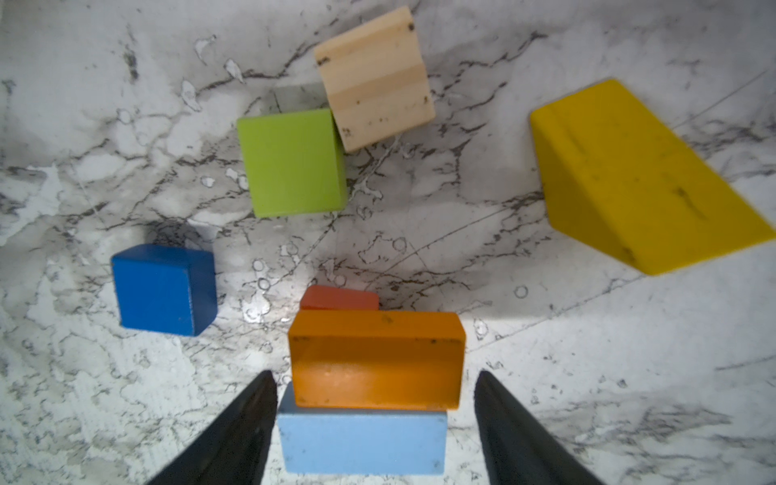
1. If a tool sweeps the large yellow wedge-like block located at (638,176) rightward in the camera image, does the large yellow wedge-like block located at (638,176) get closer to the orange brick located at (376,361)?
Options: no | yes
no
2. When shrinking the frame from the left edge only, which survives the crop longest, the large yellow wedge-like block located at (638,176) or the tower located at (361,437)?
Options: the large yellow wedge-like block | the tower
the large yellow wedge-like block
